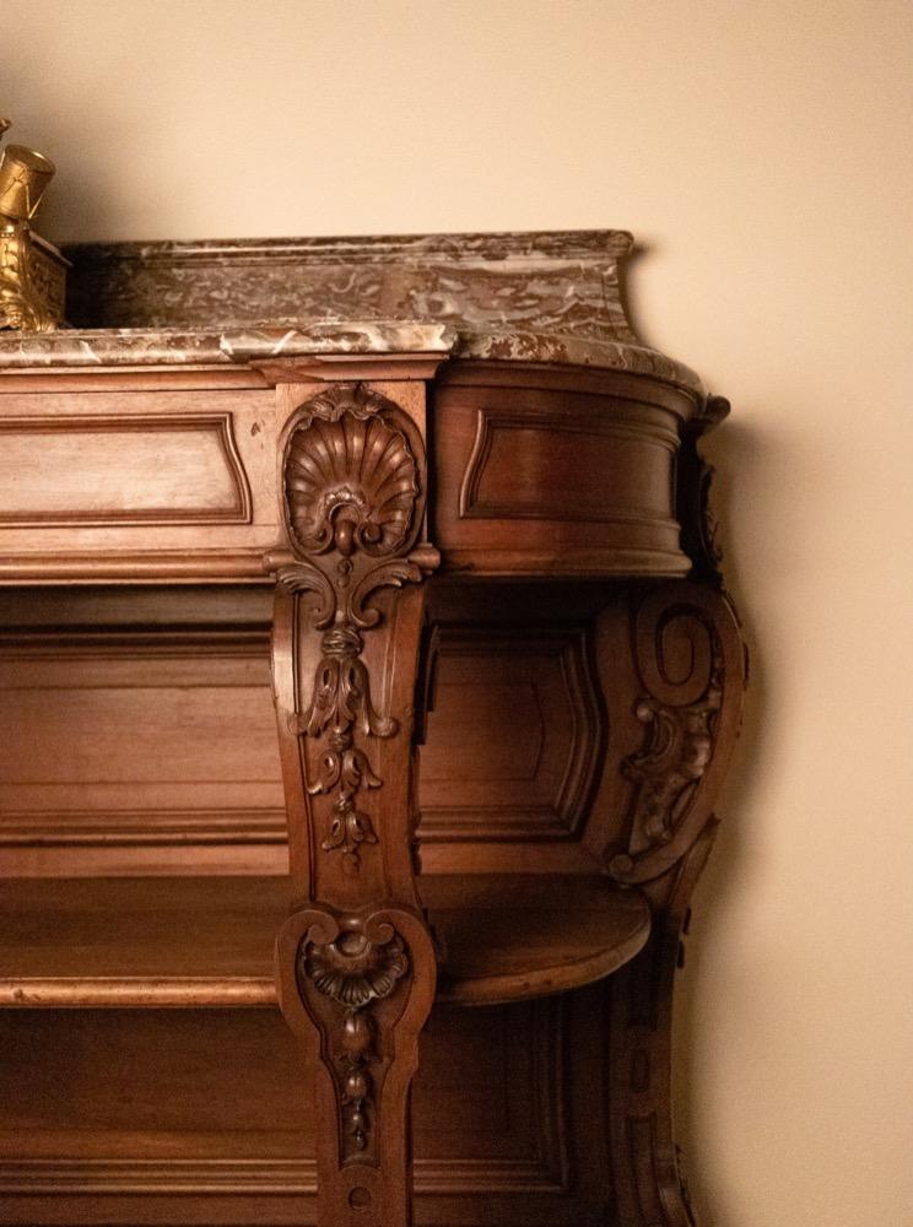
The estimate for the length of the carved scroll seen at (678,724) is 0.27 meters.
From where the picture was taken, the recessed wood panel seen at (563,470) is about 1.39 meters away.
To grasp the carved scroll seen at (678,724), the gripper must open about 0.09 meters.
